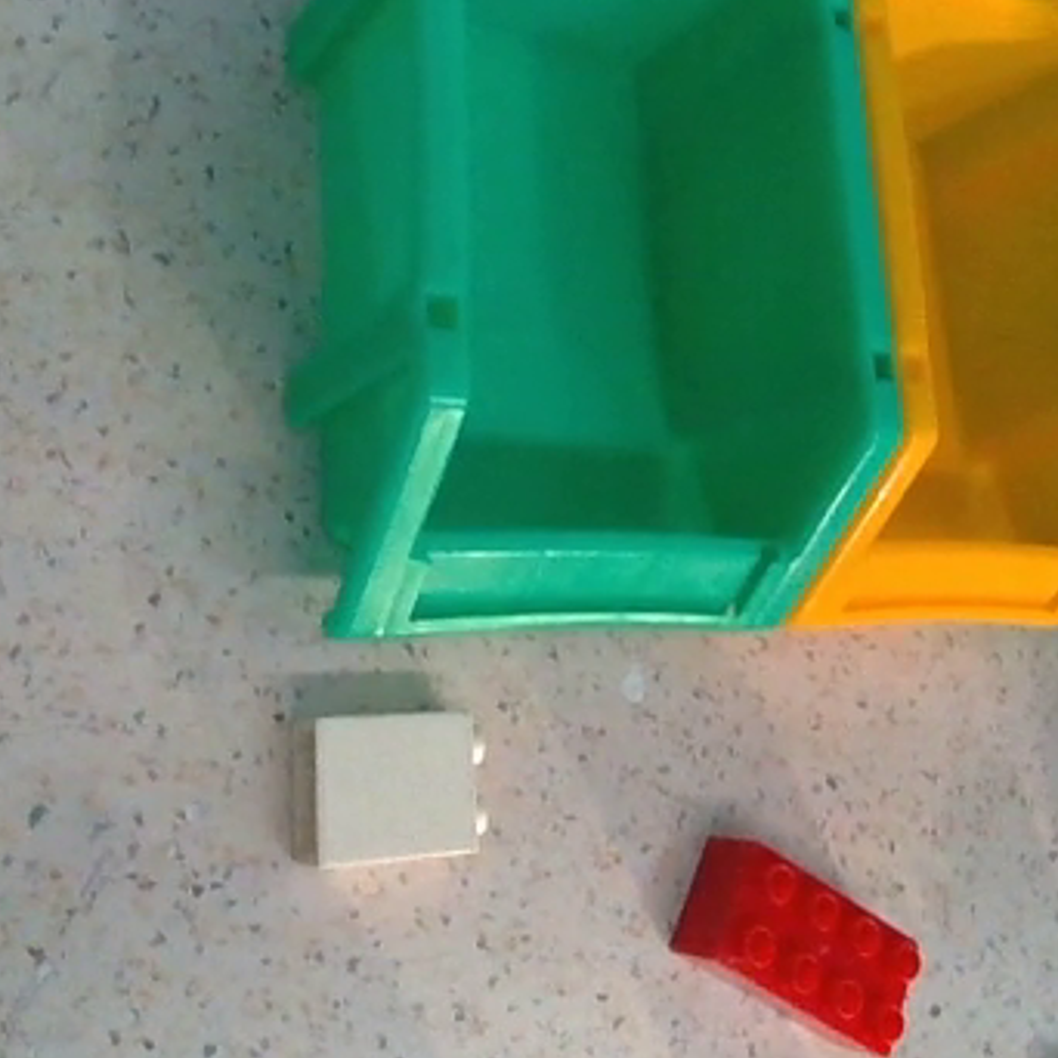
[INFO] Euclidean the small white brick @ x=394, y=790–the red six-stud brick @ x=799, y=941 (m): 0.117
